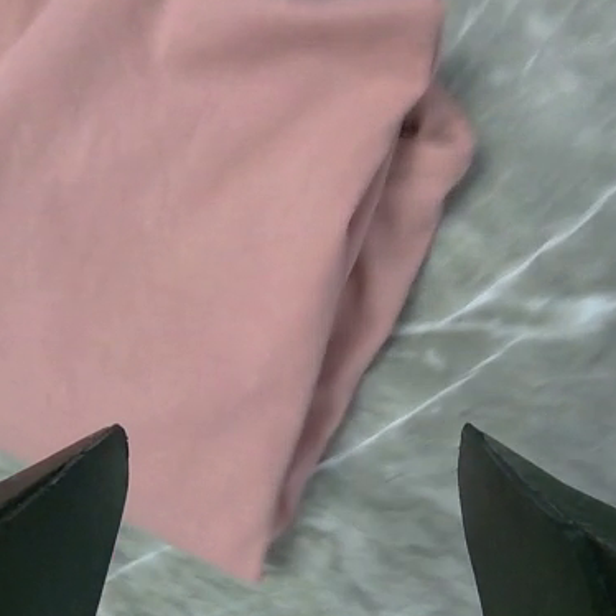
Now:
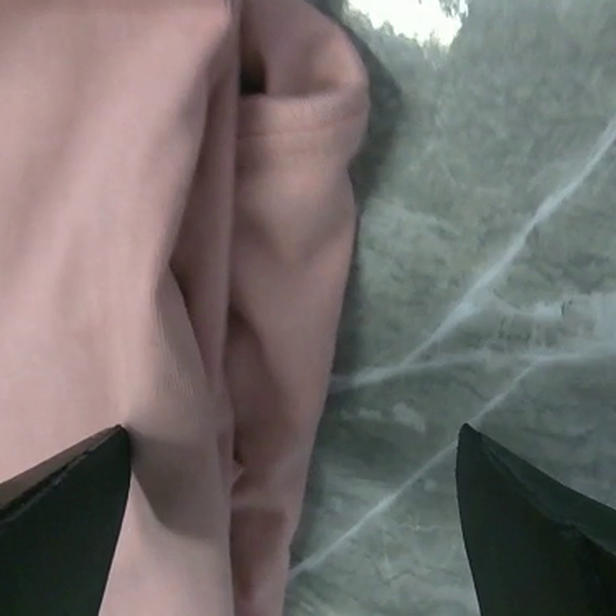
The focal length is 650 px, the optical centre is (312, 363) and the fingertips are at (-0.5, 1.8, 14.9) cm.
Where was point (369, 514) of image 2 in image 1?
[387, 427]
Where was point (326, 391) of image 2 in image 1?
[389, 330]
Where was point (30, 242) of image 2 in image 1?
[225, 185]
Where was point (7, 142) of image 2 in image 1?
[236, 119]
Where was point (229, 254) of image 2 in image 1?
[369, 224]
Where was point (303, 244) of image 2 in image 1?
[408, 230]
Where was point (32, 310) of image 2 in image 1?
[211, 230]
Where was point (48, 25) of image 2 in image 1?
[304, 60]
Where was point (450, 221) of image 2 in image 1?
[492, 240]
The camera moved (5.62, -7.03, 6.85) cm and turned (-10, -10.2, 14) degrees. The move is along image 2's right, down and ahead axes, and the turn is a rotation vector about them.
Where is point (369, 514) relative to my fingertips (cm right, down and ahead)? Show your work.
Match in image 1: (387, 427)
Lens distortion: small
Corrected for the turn = (387, 427) rotated by (10, 10.2, -14) degrees = (507, 279)
Parallax in y = 279 - 514 = -235 px
Pixels from centre = 279 - 363 = -84 px
Depth = (focal length * move down - pixels from centre * move ahead) / parallax = (650 * (-7.03) - (-84) * 6.85) / (-235) = (-4569.5 - (-575.4)) / (-235) = -3994.1 / (-235) = 17.0 cm
Right of the camera = (x - centre x) * depth / focal length = (369 - 312) * 17.0 / 650 = 1.5 cm
Down from the camera = (y - centre y) * depth / focal length = (514 - 363) * 17.0 / 650 = 3.9 cm
Offset = (right, down, depth) - fingertips = (1.5, 3.9, 17.0) - (-0.5, 1.8, 14.9) = (2.0, 2.1, 2.1) cm
If I closed now, would that point be between the fingertips? no
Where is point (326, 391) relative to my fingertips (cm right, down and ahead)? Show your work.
Match in image 1: (389, 330)
Lens distortion: small
Corrected for the turn = (389, 330) rotated by (10, 10.2, -14) degrees = (488, 178)
Parallax in y = 178 - 391 = -213 px
Pixels from centre = 178 - 363 = -185 px
Depth = (focal length * move down - pixels from centre * move ahead) / parallax = (650 * (-7.03) - (-185) * 6.85) / (-213) = (-4569.5 - (-1267.25)) / (-213) = -3302.25 / (-213) = 15.5 cm
Right of the camera = (x - centre x) * depth / focal length = (326 - 312) * 15.5 / 650 = 0.3 cm
Down from the camera = (y - centre y) * depth / focal length = (391 - 363) * 15.5 / 650 = 0.7 cm
Offset = (right, down, depth) - fingertips = (0.3, 0.7, 15.5) - (-0.5, 1.8, 14.9) = (0.8, -1.1, 0.6) cm
If I closed now, would that point be between the fingertips? maybe
